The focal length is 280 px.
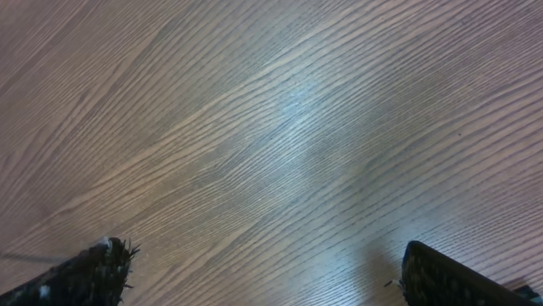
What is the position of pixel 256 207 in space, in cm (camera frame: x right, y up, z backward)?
(-2.0, -7.1, -36.5)

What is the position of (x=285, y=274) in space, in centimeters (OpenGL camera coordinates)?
(1.9, -16.0, -36.7)

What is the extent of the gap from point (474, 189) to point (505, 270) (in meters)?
0.097

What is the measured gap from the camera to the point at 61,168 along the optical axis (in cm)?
42.5

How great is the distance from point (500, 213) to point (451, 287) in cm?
31.3

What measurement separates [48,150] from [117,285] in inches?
17.88

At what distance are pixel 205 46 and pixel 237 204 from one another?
20.9 centimetres

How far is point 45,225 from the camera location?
0.444 meters

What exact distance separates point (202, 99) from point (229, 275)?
0.244 m

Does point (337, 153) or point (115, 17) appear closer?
point (337, 153)

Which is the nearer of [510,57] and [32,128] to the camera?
[510,57]

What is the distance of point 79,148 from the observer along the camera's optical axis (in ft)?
1.358

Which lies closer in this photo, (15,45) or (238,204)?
(238,204)

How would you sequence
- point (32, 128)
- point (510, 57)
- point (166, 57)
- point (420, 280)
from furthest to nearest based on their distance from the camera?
point (32, 128), point (166, 57), point (510, 57), point (420, 280)

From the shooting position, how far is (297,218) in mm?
355

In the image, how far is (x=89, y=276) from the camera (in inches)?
2.90

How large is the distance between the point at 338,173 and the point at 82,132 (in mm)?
375

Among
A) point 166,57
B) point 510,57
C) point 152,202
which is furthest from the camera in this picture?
point 152,202

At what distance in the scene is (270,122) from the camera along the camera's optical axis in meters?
0.349

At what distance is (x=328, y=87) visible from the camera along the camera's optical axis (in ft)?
1.082

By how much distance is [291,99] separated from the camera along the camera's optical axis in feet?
1.117

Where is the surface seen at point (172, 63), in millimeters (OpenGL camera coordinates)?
(-132, 119, -368)

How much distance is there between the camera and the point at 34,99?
422 millimetres
